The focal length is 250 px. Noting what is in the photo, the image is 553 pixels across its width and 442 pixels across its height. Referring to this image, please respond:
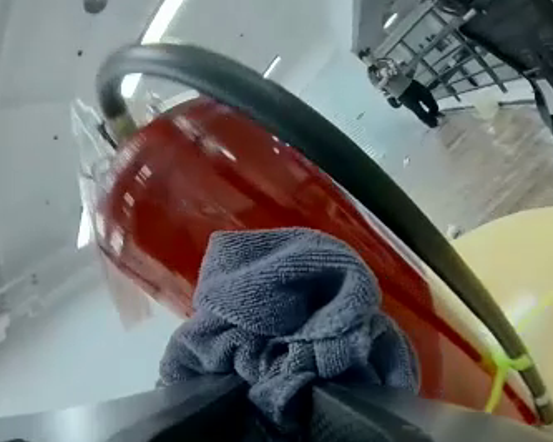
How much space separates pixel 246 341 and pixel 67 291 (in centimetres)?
447.1

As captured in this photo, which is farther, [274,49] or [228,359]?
[274,49]

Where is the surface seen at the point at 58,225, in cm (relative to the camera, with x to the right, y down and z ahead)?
(-362.1, -1.8, 342.8)

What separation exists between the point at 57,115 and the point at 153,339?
372.5 cm

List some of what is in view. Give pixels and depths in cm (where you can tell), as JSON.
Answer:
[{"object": "hose", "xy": [329, 168], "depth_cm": 9.7}, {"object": "cloth", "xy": [288, 318]}, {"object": "extinguisher", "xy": [231, 185], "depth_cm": 12.5}]

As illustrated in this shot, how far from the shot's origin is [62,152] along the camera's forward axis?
2711 millimetres

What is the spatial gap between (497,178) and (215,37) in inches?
176.41

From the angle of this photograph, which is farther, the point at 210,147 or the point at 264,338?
the point at 210,147

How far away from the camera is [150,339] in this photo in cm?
382.5

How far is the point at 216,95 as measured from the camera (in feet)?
0.30

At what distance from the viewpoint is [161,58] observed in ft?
0.30

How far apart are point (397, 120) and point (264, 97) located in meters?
5.82

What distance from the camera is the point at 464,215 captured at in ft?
5.40

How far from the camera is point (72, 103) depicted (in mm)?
2408

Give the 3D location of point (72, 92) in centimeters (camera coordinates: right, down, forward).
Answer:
(-233.0, -154.8, 230.0)

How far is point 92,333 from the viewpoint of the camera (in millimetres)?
3288

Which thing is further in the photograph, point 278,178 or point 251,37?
point 251,37

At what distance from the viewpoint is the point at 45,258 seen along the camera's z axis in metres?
3.37
